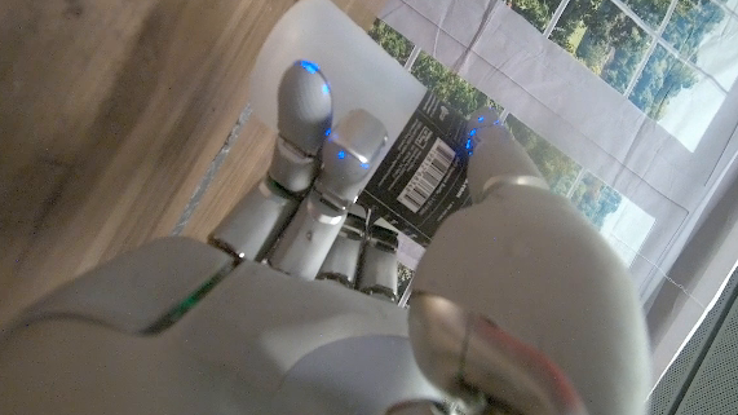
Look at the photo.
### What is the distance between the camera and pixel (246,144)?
283 millimeters

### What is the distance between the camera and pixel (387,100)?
118 millimeters

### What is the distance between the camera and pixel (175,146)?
183 millimeters

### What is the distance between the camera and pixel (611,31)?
525 millimeters

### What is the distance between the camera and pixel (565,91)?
531 millimeters

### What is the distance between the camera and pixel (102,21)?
106 millimeters

